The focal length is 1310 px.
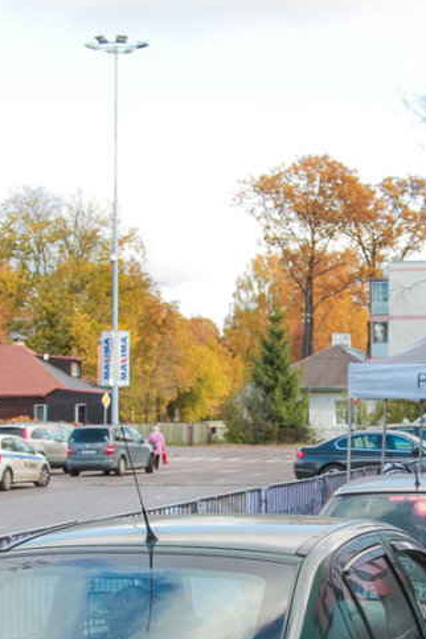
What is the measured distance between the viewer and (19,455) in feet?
122

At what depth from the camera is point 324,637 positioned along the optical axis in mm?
3909

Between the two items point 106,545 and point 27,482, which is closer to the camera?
point 106,545

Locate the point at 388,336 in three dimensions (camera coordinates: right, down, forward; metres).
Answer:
(9.81, 0.96, 73.12)

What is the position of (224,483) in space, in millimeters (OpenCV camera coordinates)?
(318, 4689, 37164)

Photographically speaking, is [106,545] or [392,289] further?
[392,289]

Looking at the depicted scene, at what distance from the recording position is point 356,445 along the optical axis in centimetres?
3591

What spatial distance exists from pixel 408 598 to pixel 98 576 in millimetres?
1271

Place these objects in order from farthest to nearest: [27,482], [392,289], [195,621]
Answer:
[392,289] → [27,482] → [195,621]

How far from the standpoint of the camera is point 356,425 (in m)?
51.7

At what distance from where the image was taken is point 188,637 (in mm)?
3891

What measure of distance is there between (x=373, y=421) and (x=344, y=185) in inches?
963

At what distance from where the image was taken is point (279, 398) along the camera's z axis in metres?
76.8

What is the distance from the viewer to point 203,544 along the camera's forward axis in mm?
4337

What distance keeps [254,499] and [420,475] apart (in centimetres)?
714

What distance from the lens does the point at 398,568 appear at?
491cm

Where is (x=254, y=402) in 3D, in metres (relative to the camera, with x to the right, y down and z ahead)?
(2.47, 4.94, 77.41)

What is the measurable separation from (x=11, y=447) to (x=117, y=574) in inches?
1325

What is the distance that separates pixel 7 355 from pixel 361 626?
75044mm

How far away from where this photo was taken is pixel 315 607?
395 centimetres

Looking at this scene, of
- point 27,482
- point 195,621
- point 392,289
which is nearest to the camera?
point 195,621

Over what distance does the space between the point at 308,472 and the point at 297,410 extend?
40868mm
